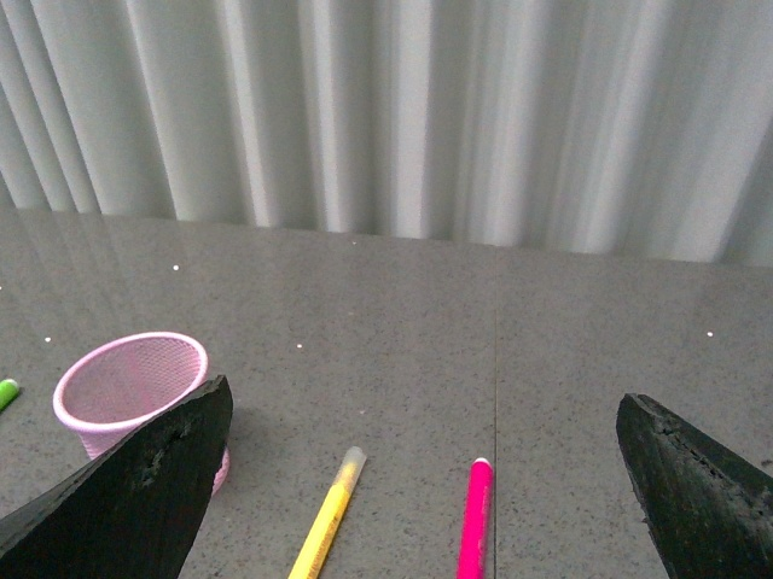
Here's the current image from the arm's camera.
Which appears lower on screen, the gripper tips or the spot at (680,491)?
The spot at (680,491).
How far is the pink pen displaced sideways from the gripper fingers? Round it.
6 cm right.
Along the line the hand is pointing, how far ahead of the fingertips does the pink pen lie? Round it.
15 cm.
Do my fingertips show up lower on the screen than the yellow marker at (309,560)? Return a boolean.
False.
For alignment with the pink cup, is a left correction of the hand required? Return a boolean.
True
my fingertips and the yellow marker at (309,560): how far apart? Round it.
24 cm.
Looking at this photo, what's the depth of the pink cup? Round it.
33 cm.
